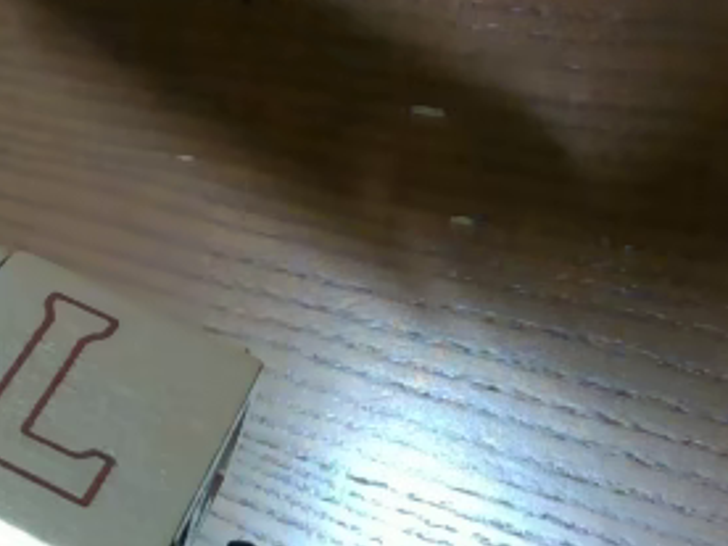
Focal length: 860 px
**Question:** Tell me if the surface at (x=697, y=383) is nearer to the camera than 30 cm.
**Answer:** yes

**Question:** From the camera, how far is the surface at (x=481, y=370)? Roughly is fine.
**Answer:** 14 cm or so.

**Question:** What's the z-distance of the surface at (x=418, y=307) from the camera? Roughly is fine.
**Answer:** Somewhere near 14 cm.

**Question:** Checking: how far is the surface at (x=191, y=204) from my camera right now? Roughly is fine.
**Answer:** Somewhere near 15 cm.

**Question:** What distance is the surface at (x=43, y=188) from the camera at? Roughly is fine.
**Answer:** That's 16 cm.

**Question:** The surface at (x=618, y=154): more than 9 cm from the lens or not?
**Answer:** yes

